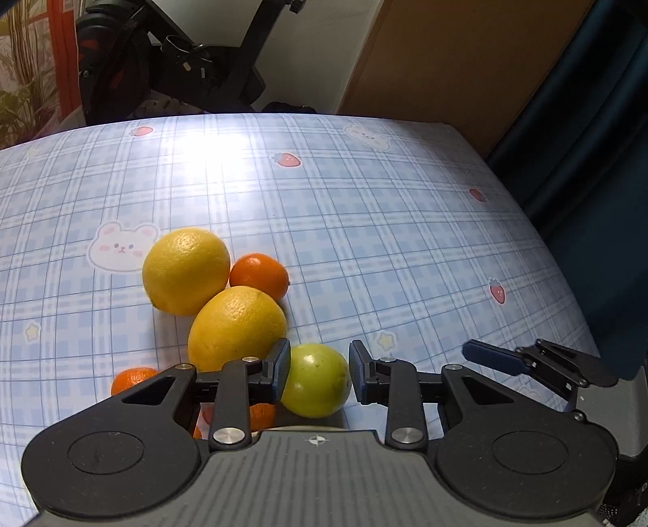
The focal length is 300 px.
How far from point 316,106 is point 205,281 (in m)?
1.062

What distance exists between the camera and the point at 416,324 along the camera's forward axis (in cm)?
23.6

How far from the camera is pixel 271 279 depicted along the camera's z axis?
0.634ft

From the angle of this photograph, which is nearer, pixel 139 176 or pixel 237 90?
pixel 139 176

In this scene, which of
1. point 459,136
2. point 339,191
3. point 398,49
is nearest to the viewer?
point 339,191

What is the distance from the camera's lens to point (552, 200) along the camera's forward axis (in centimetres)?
42.2

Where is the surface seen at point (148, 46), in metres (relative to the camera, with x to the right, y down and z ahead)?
(-0.530, -0.685, 0.598)

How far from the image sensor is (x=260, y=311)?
15.7 centimetres

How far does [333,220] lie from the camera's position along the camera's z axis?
0.269m

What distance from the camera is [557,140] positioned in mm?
378

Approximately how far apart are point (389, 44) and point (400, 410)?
19.82 inches

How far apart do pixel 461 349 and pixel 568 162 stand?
42.0cm

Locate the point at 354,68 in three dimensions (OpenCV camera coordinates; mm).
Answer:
(53, -356, 438)

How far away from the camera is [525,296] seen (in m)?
0.295

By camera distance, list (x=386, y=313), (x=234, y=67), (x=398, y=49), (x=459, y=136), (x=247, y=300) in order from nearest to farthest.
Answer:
(x=247, y=300)
(x=386, y=313)
(x=398, y=49)
(x=459, y=136)
(x=234, y=67)

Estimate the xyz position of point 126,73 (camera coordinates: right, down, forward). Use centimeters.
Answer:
(-61.6, -62.4, 63.9)

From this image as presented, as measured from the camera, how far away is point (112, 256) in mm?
192

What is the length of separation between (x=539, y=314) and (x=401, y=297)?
196 mm

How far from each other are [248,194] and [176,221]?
6.9 cm

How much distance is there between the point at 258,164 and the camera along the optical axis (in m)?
0.282

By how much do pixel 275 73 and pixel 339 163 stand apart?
86.8cm

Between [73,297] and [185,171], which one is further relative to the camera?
[185,171]

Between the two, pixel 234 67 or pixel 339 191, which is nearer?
pixel 339 191
